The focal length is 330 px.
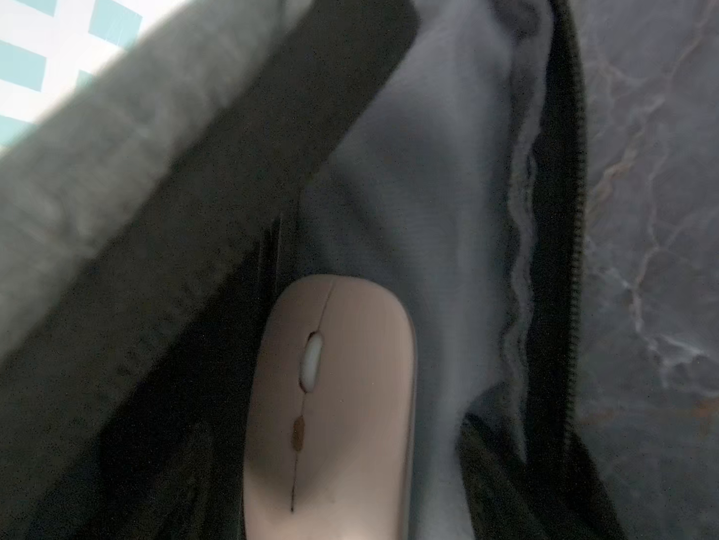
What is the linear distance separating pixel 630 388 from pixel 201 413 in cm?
13.1

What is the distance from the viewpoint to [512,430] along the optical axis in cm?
8.2

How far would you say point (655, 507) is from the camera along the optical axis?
3.16 inches

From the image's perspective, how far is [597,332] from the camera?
87 mm

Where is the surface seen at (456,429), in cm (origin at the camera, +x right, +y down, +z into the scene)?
(2.5, 3.9, 9.0)

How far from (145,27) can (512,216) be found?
1.096 feet

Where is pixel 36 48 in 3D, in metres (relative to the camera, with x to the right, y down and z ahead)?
(-0.258, -0.164, 0.240)

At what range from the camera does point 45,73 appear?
0.253 meters

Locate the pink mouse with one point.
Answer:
(331, 402)

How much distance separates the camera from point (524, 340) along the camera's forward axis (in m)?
0.082

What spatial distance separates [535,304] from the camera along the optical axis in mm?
82

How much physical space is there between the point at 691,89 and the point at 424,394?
9.0 cm

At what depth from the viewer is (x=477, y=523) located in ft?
0.295

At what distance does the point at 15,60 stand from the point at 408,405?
0.375 metres

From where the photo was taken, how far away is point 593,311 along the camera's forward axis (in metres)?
0.087
